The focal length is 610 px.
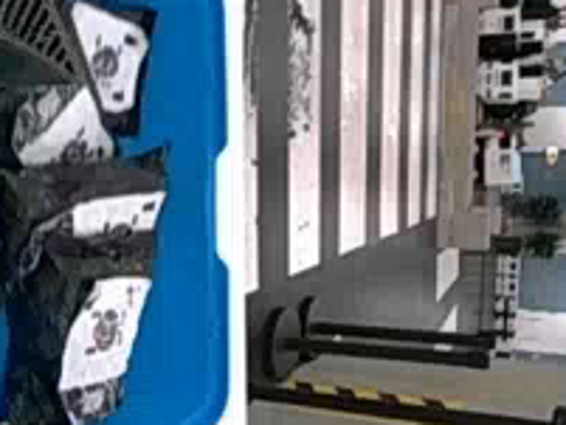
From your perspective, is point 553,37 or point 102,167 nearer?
point 102,167

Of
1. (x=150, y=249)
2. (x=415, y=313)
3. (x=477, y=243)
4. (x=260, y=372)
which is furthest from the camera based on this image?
(x=477, y=243)

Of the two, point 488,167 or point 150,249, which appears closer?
point 150,249

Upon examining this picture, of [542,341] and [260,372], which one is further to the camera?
[542,341]

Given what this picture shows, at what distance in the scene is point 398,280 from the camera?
489.0 centimetres

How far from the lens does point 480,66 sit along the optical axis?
8.60 metres

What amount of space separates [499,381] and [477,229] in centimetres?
464.2

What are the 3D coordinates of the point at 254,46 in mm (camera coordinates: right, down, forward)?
(-106, -628, 2370)

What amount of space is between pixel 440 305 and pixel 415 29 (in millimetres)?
3239

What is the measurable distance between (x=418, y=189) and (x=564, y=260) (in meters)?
5.11

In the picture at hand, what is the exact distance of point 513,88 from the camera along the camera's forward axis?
28.504ft

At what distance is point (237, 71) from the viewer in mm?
628

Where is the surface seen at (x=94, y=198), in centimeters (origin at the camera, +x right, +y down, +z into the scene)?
(-10.2, -0.7, 33.5)

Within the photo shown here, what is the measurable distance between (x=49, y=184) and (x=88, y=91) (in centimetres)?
6.1

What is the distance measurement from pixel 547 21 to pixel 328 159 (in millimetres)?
7071

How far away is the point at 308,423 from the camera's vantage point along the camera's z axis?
257.8cm

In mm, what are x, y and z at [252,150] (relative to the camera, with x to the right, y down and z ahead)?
(-118, -235, 2380)

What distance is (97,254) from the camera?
1.135 ft

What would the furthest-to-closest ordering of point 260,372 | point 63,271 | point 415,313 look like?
point 415,313 > point 260,372 > point 63,271

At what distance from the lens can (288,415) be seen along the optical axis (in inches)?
102.85

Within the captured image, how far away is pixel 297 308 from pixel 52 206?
2.60 m

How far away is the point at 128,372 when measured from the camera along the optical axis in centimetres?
44.9

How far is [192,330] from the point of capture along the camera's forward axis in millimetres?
448
